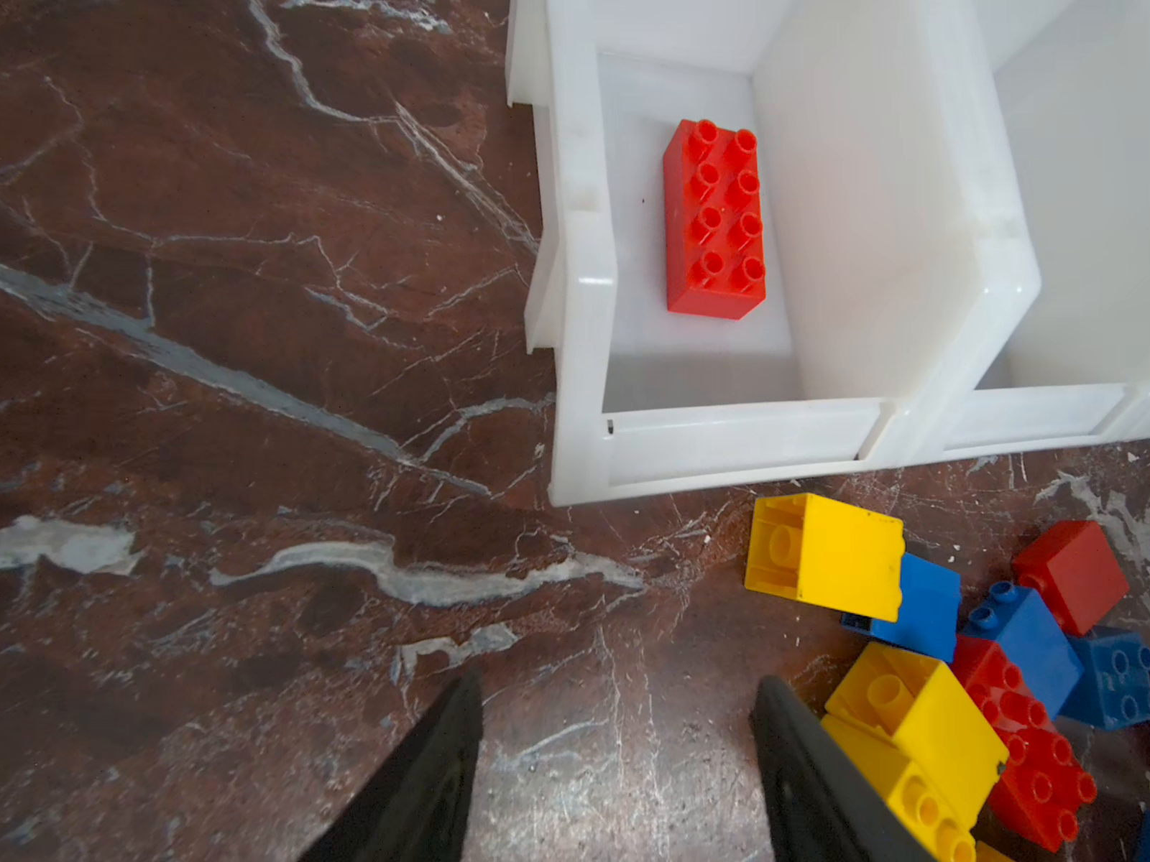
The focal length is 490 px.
<question>Which way, left or right, is the wrong direction to pan the camera to centre the yellow lego at (828, 549)?</question>
<answer>Left.</answer>
<question>Would swinging the camera right bring the yellow lego at (828, 549) closer to the middle of the image?</question>
<answer>Yes.</answer>
<question>After turning the picture upside down, would the yellow lego at (828, 549) end up nearer the top edge than the yellow block at (895, 776)?</question>
<answer>No.</answer>
<question>If a crop mistakenly cut the yellow block at (895, 776) out of the photo, which half was kept, left or right?</question>
<answer>Left.</answer>
